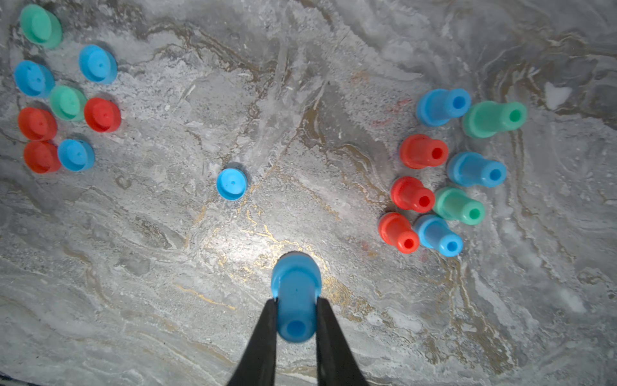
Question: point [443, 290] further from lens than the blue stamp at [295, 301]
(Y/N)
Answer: Y

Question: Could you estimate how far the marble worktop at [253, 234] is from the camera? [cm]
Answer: 20.3cm

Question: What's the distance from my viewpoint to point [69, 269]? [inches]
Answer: 8.5in

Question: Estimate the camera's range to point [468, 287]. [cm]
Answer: 20.5cm

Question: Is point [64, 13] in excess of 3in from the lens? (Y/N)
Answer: Y

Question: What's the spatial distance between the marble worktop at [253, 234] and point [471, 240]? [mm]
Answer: 201mm

